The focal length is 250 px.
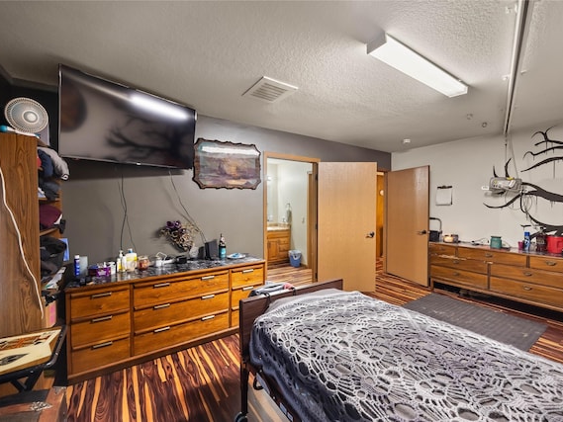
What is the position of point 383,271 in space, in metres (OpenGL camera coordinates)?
(2.04, -1.21, -5.01)

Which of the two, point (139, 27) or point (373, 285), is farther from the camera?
point (373, 285)

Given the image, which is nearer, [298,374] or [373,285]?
[298,374]

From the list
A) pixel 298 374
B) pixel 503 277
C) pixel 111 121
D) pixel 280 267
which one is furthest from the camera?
pixel 280 267

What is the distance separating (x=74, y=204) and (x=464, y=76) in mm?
3491

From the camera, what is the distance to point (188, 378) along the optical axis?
1943mm

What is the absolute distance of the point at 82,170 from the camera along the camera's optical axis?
2.21 m

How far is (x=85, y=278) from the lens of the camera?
6.64 feet

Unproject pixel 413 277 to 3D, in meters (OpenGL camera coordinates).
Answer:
(2.26, -1.14, -4.30)

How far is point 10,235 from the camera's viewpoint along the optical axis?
1300mm

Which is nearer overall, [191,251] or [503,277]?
[191,251]

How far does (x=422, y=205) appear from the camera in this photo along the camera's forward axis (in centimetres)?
430

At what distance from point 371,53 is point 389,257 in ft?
13.1

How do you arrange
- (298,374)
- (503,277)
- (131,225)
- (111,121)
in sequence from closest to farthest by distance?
(298,374), (111,121), (131,225), (503,277)

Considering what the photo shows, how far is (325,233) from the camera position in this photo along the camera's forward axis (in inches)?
151

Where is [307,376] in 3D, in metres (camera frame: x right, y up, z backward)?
(0.11, -0.73, -1.09)

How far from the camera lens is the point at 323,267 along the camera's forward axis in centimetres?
383

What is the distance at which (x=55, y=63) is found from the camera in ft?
5.88

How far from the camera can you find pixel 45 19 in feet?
4.51

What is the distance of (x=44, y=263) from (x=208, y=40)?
1.72 meters

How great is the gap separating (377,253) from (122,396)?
219 inches

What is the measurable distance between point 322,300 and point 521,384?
98cm

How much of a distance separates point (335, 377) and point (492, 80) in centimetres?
255
